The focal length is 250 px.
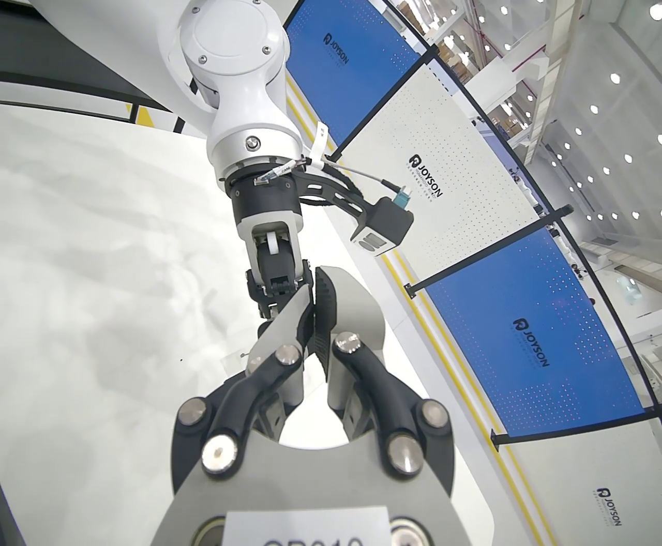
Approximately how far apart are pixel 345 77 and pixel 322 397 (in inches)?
88.20

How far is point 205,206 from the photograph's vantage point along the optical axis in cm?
37.7

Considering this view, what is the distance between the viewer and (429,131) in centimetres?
161.1

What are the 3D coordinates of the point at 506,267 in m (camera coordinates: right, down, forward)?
(1.122, -0.031, 1.541)

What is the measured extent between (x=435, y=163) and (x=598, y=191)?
7241 millimetres

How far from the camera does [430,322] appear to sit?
190.7 cm

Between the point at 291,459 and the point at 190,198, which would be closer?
the point at 291,459

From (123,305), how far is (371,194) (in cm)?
187.5

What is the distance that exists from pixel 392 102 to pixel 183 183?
1.82 metres

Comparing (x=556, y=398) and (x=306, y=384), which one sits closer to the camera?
(x=306, y=384)

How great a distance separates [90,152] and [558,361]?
7.393 feet

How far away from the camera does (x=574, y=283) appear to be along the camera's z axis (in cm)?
137.9

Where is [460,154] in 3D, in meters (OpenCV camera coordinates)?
(0.842, -0.739, 1.548)

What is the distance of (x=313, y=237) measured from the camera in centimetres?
52.6

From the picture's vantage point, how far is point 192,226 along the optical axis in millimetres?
348

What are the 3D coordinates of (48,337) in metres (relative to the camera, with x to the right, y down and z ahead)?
(-0.239, 0.055, 0.203)

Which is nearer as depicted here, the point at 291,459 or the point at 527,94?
the point at 291,459

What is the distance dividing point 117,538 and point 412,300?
1.94 meters

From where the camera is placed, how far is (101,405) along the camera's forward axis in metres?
0.21

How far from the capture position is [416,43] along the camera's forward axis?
1568mm

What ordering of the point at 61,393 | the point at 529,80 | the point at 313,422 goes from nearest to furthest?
1. the point at 61,393
2. the point at 313,422
3. the point at 529,80

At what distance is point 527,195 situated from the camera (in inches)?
56.24

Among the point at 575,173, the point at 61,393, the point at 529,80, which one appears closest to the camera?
the point at 61,393
